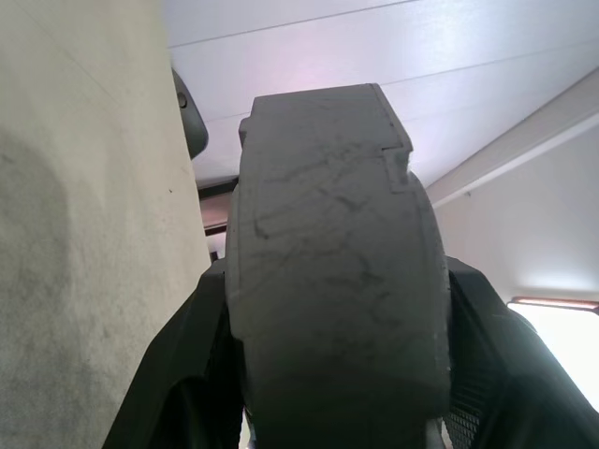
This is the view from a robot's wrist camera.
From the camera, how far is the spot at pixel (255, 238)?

Close to 6.5 cm.

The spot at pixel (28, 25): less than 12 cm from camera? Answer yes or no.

No

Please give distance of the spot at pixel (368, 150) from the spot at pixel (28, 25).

The distance is about 24.7 cm.

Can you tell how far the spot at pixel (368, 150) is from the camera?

Looks like 7.4 cm.

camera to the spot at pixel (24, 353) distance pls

Roughly 14.6 cm.

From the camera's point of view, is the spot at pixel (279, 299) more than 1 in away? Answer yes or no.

Yes

